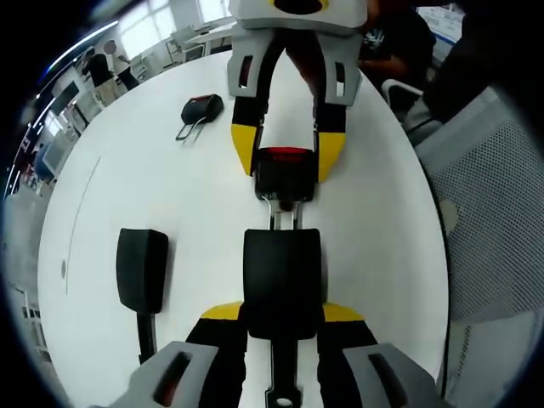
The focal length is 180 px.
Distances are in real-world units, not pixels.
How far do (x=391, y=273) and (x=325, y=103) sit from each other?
0.144 meters

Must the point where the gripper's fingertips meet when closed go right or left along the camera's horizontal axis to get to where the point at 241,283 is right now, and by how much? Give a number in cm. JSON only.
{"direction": "left", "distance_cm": 3.2}

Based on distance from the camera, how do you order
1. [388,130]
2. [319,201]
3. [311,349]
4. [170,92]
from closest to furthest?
1. [311,349]
2. [319,201]
3. [388,130]
4. [170,92]

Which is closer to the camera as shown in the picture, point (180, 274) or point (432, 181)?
point (180, 274)

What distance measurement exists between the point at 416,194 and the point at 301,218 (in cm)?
12.9

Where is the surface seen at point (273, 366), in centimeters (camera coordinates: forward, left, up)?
(9.9, 0.5, -10.9)

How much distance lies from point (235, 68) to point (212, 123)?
120 mm

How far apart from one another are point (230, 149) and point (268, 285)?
146 millimetres

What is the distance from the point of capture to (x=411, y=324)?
0.348ft

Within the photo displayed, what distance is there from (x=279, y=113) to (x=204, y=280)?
20.3 centimetres

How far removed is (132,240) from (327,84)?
7.68 inches

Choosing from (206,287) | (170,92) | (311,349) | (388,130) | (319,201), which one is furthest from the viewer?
(170,92)

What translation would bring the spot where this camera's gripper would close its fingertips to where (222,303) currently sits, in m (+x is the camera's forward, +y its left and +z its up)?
(0.009, 0.048, -0.009)

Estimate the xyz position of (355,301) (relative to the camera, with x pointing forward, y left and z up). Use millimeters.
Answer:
(120, -59, -65)

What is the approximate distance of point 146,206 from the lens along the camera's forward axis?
161 millimetres

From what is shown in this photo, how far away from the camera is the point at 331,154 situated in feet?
0.421

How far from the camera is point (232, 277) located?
0.432 ft

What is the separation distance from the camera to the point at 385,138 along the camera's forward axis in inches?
7.02

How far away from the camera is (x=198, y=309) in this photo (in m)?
0.123

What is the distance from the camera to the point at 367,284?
0.408 feet

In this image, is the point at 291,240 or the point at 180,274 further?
the point at 180,274

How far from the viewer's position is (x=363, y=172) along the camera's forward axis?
16.1cm

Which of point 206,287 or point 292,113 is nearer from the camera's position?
point 206,287

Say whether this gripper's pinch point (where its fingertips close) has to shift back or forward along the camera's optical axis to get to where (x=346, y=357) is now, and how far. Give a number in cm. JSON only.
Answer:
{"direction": "back", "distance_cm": 6.5}

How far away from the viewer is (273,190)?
5.30 inches

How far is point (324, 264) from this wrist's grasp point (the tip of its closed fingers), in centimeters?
4.2

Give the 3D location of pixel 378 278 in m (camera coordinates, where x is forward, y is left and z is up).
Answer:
(0.125, -0.081, -0.049)
